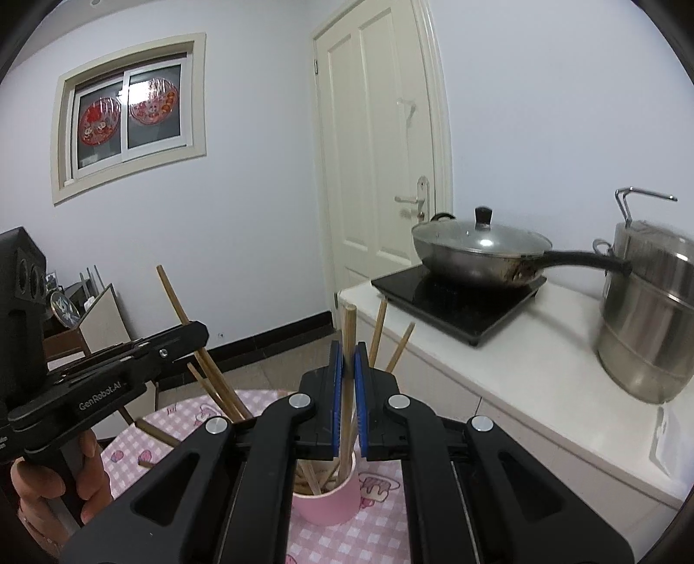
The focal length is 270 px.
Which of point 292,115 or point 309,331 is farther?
point 309,331

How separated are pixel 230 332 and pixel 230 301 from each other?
0.712 ft

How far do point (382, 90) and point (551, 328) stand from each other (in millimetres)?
1065

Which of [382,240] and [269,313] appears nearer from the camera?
[382,240]

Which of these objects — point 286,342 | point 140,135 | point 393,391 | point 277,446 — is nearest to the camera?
point 277,446

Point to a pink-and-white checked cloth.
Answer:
[381, 534]

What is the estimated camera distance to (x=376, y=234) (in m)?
1.263

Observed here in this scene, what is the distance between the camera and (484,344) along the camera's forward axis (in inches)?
15.88

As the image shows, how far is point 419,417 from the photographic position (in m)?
0.073

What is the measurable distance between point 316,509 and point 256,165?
1565mm

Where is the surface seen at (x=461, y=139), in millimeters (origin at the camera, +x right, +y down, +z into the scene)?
(371, -462, 714)

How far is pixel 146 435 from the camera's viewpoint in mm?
307

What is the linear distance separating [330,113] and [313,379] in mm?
1533

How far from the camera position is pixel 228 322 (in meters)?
1.578

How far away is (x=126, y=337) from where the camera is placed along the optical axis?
1090 mm

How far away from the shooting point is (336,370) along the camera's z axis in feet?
0.331

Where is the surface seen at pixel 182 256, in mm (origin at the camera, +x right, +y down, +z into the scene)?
(-922, -151, 1317)

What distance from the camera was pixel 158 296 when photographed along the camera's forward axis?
1292 mm
